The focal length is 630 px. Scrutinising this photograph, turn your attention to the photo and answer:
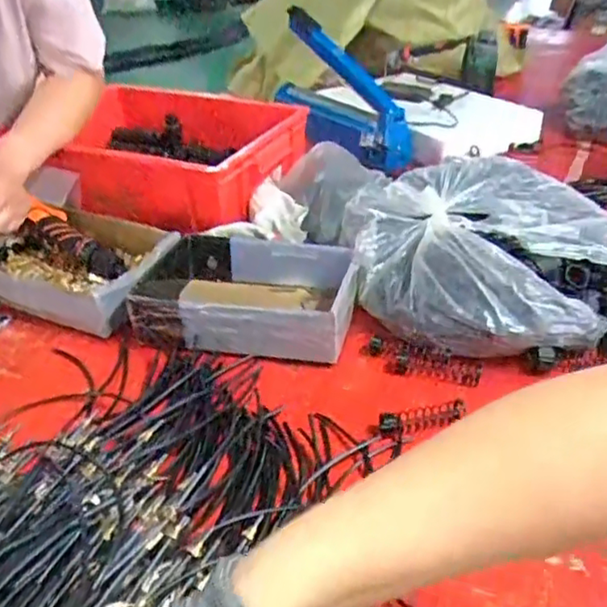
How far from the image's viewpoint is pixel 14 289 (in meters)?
0.803

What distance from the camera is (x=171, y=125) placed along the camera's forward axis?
1120 mm

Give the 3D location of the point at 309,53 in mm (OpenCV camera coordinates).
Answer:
(14, -539, 1375)

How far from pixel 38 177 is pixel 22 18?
219 mm

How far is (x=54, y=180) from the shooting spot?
973mm

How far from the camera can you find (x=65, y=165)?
0.955 m

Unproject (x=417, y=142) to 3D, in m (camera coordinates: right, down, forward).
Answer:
(0.211, -0.299, 1.168)

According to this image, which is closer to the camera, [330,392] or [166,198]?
[330,392]

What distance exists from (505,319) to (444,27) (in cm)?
106.8

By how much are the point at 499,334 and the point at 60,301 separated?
52.9 centimetres

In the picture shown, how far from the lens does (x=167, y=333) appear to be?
73.7 cm

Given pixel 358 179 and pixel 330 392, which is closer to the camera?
pixel 330 392

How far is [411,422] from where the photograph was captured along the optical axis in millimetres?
623

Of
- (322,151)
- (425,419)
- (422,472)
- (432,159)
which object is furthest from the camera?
(432,159)

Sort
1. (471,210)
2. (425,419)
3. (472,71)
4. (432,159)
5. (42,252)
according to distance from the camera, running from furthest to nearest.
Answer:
1. (472,71)
2. (432,159)
3. (42,252)
4. (471,210)
5. (425,419)

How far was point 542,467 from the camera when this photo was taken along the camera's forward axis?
275 mm

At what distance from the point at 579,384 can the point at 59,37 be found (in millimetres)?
908

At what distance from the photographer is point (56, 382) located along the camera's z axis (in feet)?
2.368

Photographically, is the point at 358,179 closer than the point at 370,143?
Yes

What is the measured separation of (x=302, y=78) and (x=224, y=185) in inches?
27.65

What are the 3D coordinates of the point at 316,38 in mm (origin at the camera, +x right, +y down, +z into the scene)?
(27, -537, 1290)

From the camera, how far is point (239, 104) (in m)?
1.111

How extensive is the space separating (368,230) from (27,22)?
0.573 meters
